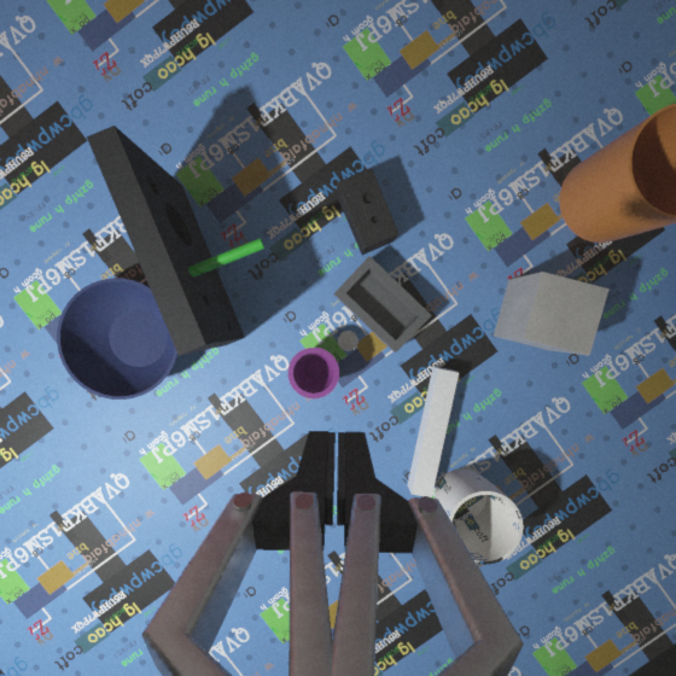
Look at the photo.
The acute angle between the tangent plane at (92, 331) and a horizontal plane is 47°.
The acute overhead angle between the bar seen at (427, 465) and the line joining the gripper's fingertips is 80°.
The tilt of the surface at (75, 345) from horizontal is 63°.
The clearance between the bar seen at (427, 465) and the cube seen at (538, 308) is 5 cm.
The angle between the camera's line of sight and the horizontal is 87°.
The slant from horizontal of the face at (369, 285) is 1°.
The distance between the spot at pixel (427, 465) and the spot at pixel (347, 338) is 15 cm.
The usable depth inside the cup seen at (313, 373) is 4 cm.
